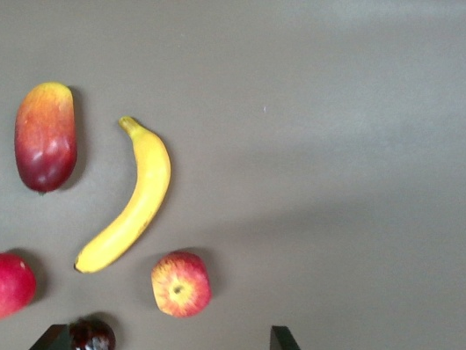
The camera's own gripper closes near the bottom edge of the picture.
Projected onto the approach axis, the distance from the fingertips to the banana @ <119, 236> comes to 0.223 m.
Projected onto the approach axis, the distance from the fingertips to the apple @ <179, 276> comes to 0.201 m.
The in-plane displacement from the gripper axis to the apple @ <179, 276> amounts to 0.002 m to the left and 0.022 m down.
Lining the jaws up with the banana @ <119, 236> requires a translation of 0.071 m to the left and 0.018 m up.
